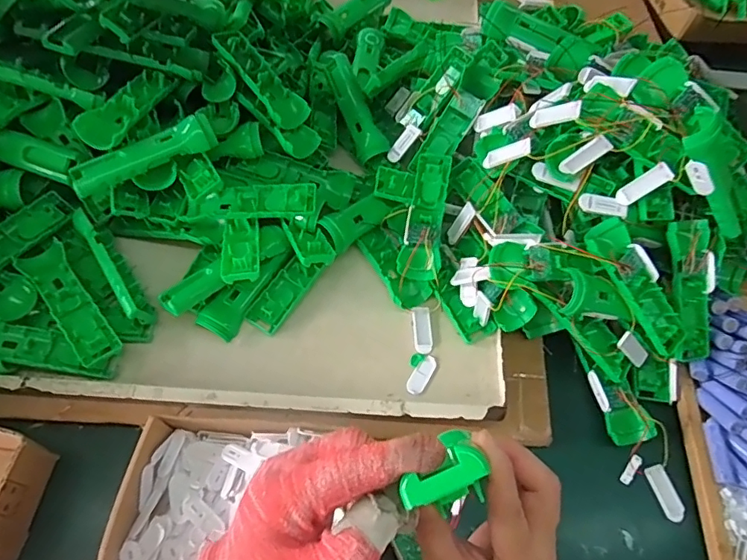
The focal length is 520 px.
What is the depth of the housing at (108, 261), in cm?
60.8
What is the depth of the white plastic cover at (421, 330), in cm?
61.9
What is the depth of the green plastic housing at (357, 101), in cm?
74.0
